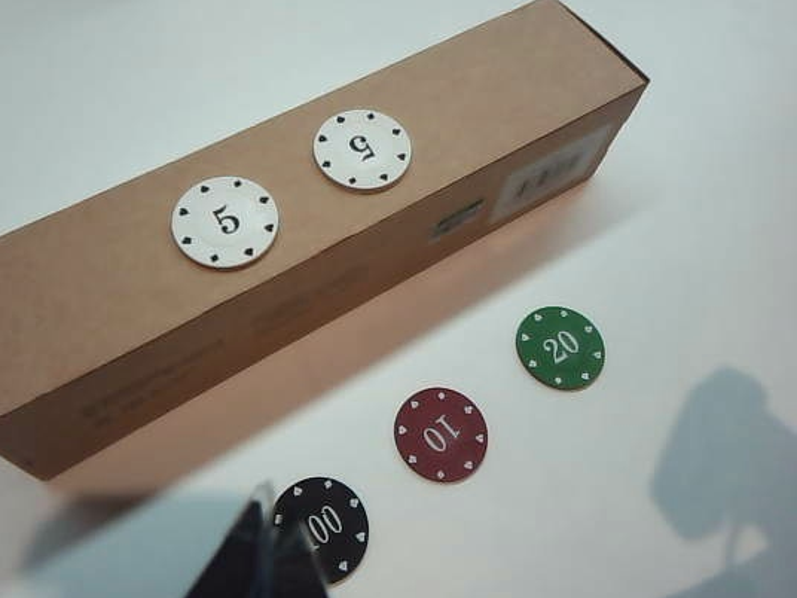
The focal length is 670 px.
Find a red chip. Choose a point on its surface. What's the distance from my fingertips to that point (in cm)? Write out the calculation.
Where the fingertips would meet: pixel (267, 531), depth ~ 9.5 cm
Red chip: pixel (437, 426), depth ~ 28.1 cm
Ahead = object depth - fingertip depth = 28.1 - 9.5 = 18.6 cm
Right of the fingertips ~ 5.3 cm
Down from the fingertips ~ 3.1 cm
Distance = sqrt(ahead**2 + right**2 + down**2) = sqrt(18.6**2 + 5.3**2 + 3.1**2) = 19.6 cm
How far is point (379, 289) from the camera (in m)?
0.304
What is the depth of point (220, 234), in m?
0.242
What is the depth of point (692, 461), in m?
0.281
